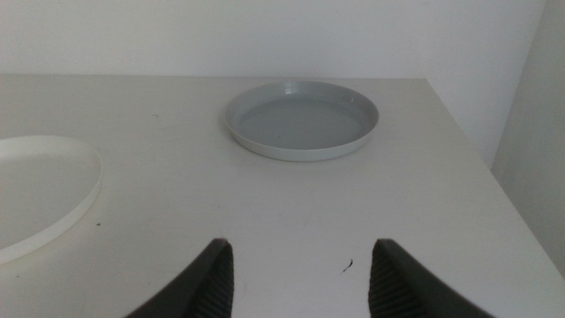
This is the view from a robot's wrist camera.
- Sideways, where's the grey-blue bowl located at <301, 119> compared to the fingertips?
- Right 1.8 centimeters.
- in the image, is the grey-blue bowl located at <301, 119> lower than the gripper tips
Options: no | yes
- no
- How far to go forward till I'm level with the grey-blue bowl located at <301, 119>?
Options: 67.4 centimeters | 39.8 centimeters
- 39.8 centimeters
